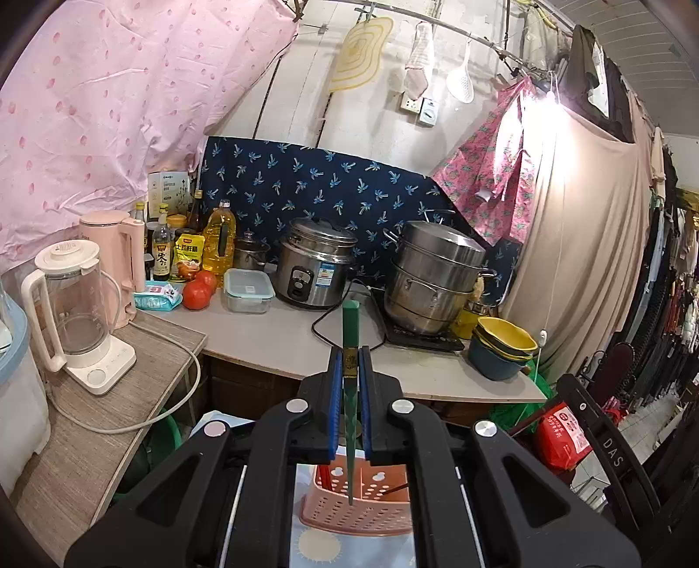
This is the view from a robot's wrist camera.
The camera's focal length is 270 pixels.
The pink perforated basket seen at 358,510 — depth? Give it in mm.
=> 246mm.
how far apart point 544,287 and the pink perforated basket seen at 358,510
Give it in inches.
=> 47.5in.
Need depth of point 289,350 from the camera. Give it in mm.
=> 658mm.
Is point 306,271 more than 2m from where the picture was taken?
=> No.
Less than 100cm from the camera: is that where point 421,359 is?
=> Yes.
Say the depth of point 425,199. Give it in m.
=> 1.040m.
